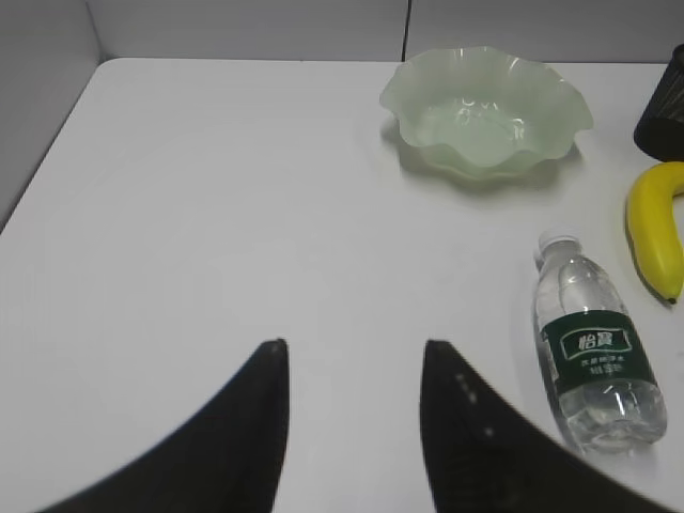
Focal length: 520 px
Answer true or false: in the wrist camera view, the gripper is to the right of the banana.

false

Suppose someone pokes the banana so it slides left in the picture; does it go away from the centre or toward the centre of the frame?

toward the centre

